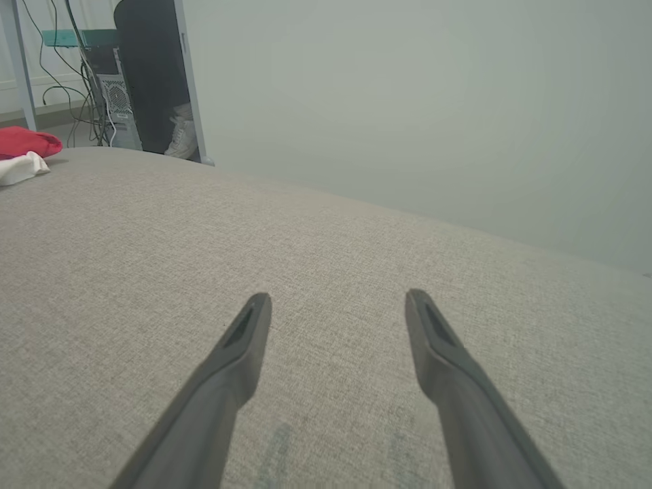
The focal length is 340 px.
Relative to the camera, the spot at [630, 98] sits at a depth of 0.42 m.
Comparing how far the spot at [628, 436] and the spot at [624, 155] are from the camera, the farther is the spot at [624, 155].
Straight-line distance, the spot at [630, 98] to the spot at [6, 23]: 1.54 m.
